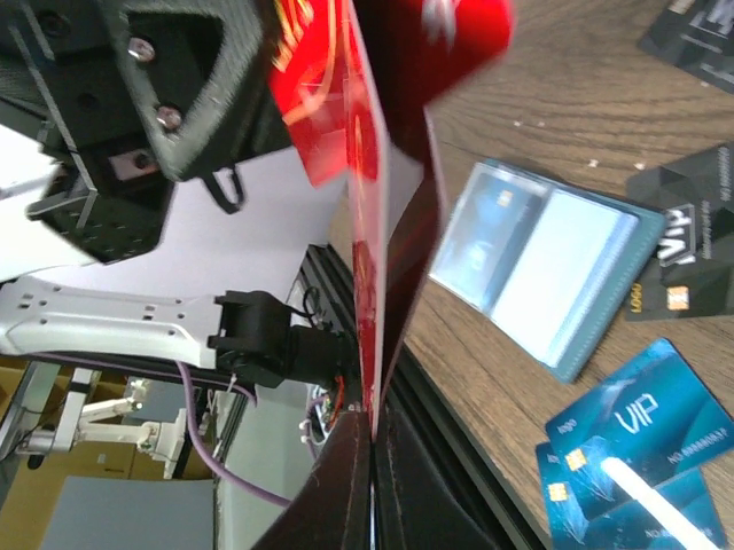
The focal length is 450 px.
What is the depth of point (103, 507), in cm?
315.3
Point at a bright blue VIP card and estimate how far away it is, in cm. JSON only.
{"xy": [650, 417], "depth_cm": 20.9}
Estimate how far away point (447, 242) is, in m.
0.346
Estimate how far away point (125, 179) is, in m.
0.171
